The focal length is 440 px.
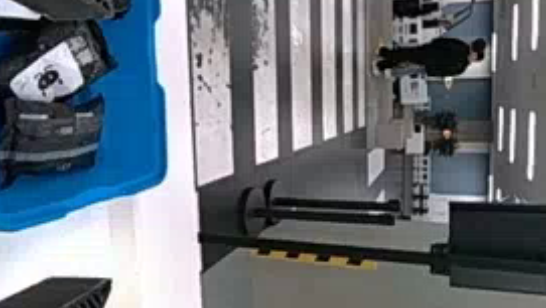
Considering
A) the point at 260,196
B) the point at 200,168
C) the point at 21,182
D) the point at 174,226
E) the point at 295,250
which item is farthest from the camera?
the point at 260,196

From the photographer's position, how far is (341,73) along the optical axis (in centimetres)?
504.9

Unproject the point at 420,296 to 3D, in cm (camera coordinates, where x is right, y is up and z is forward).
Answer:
(80.9, -78.9, 240.6)

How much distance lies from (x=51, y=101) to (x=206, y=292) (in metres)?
2.025

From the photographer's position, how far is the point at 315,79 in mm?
4071

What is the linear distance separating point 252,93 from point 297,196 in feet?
3.966

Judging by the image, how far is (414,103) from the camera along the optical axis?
951.8 cm

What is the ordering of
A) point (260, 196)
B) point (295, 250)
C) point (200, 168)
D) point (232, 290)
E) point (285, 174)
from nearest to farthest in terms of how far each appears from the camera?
point (295, 250), point (200, 168), point (232, 290), point (260, 196), point (285, 174)

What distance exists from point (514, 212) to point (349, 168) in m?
4.006

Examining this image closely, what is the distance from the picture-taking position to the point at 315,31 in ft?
13.242

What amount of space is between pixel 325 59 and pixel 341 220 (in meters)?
2.324

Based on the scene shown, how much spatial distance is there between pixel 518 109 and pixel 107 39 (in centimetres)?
903.7

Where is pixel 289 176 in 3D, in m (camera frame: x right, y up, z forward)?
(0.126, -0.175, 3.461)

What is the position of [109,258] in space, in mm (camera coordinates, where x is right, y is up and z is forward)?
(-208, -133, 555)

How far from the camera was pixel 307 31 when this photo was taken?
3.819 metres

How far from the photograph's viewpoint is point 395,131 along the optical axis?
7.321 meters

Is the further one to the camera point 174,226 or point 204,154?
point 204,154

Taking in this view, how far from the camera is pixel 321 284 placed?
8.579ft

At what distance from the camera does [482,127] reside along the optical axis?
36.294 feet

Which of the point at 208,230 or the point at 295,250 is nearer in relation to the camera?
the point at 295,250

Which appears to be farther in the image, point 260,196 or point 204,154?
point 260,196

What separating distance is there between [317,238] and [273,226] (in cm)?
37.8

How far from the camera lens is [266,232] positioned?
114.25 inches
